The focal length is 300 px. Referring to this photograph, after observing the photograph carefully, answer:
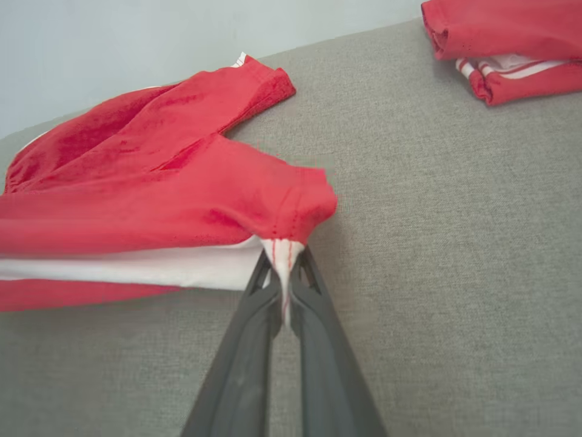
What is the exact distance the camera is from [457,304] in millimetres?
148

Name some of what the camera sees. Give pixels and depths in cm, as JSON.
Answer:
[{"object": "garment", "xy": [248, 91], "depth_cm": 29.7}]

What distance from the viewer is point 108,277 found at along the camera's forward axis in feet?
0.56

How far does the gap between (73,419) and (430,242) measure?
237 millimetres

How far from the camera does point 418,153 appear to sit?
0.21 meters

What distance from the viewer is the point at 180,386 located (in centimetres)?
16.0

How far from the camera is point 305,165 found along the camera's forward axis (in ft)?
0.75

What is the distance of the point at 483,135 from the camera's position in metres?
0.21

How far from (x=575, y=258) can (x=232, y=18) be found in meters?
0.60

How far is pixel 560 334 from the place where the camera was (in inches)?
5.08

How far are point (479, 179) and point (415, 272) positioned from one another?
0.08 metres

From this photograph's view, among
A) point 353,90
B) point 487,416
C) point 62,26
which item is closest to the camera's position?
point 487,416

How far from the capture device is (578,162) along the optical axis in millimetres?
179

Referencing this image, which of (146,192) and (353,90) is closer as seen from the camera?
(146,192)

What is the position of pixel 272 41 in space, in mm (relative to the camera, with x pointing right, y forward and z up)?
(-34, 570, 325)

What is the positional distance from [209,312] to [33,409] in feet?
0.43

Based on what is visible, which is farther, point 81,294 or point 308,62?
point 308,62

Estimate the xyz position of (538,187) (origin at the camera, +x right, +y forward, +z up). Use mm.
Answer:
(149, 175, 19)
